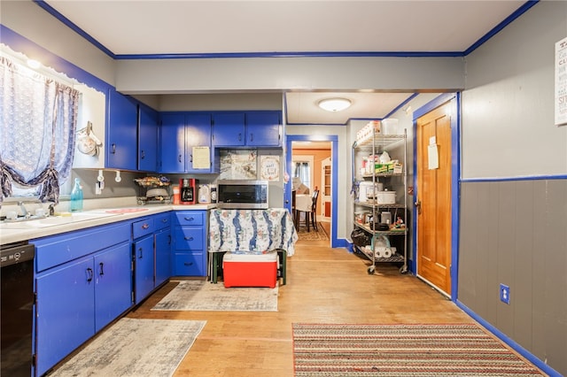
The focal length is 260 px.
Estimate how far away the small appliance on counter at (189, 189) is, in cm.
326.6
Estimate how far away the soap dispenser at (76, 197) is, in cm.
223.2
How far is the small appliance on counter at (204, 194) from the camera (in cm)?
338.9
